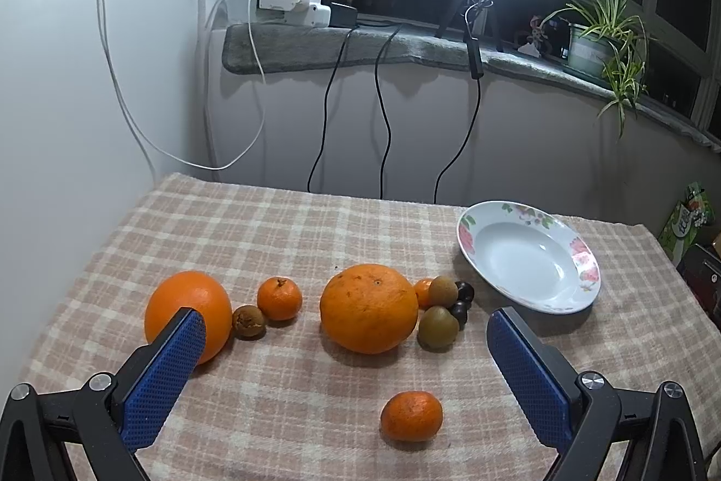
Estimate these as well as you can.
[request] In terms of actual physical length, which is longer, the small mandarin @ <279, 298> or the empty flowered plate @ <527, 262>?
[reply] the empty flowered plate
[request] Camera-relative depth: does the brown shrivelled fruit @ <248, 322> move closer or farther to get to the potted plant @ <604, 35>?
[reply] farther
[request] Horizontally in the photo, is the path from the brown shrivelled fruit @ <248, 322> to the potted plant @ <604, 35> to the right or to the left?
[reply] right
[request] The potted plant @ <604, 35> stays put; to reach it, must the small mandarin @ <279, 298> move farther from the camera or closer to it?
[reply] farther
[request] Going by the picture alone, is the potted plant @ <604, 35> up or down from the empty flowered plate @ <527, 262>? One word.
[reply] up
[request] Given the location of the brown shrivelled fruit @ <248, 322>, what camera-frame translation (left/right, up/down, forward/back) would bring the empty flowered plate @ <527, 262> to it? No need to be exact.
[reply] 282 millimeters left, 27 millimeters down and 99 millimeters back
[request] Getting the small mandarin @ <279, 298> to the potted plant @ <604, 35> means moving it which way on screen, right or left?
[reply] right
